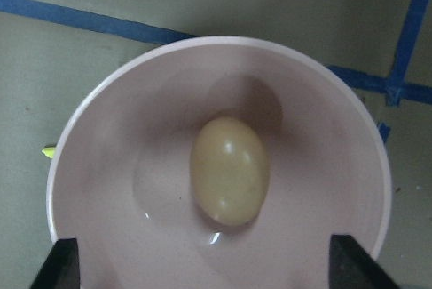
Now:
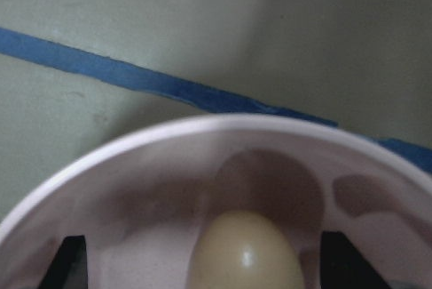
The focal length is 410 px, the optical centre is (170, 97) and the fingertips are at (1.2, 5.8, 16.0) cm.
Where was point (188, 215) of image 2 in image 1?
[188, 129]
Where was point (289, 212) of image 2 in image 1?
[258, 119]
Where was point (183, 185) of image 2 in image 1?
[183, 106]
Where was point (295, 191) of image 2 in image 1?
[261, 104]
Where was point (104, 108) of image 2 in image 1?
[125, 56]
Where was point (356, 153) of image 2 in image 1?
[291, 61]
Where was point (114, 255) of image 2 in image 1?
[139, 159]
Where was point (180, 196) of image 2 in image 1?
[182, 116]
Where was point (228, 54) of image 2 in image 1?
[210, 12]
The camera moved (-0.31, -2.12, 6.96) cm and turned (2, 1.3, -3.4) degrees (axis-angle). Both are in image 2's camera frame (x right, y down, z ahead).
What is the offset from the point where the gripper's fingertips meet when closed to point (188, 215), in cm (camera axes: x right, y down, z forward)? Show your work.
Match in image 1: (188, 129)
Lens distortion: small
Without the rotation = (188, 129) rotated by (-2, -1.3, 3.4) degrees = (176, 144)
Disparity in y = 144 − 215 = -71 px
Pixels from centre = 144 − 97 = 47 px
Depth = (focal length × move down − pixels from centre × move ahead) ÷ disparity = (410 × (-2.12) − 47 × 6.96) ÷ (-71) = (-869.2 − 327.12) ÷ (-71) = -1196.32 ÷ (-71) = 16.8 cm
Right of the camera = (x − centre x) × depth ÷ focal length = (188 − 170) × 16.8 ÷ 410 = 0.7 cm
Down from the camera = (y − centre y) × depth ÷ focal length = (215 − 97) × 16.8 ÷ 410 = 4.8 cm
Offset = (right, down, depth) − fingertips = (0.7, 4.8, 16.8) − (1.2, 5.8, 16.0) = (-0.5, -1.0, 0.8) cm
Would the fingertips close on that exact spot? maybe
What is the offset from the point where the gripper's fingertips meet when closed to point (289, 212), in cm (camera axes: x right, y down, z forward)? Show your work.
Match in image 1: (258, 119)
Lens distortion: small
Without the rotation = (258, 119) rotated by (-2, -1.3, 3.4) degrees = (247, 138)
Disparity in y = 138 − 212 = -74 px
Pixels from centre = 138 − 97 = 41 px
Depth = (focal length × move down − pixels from centre × move ahead) ÷ disparity = (410 × (-2.12) − 41 × 6.96) ÷ (-74) = (-869.2 − 285.36) ÷ (-74) = -1154.56 ÷ (-74) = 15.6 cm
Right of the camera = (x − centre x) × depth ÷ focal length = (289 − 170) × 15.6 ÷ 410 = 4.5 cm
Down from the camera = (y − centre y) × depth ÷ focal length = (212 − 97) × 15.6 ÷ 410 = 4.4 cm
Offset = (right, down, depth) − fingertips = (4.5, 4.4, 15.6) − (1.2, 5.8, 16.0) = (3.3, -1.4, -0.4) cm
Would the fingertips close on that exact spot? maybe
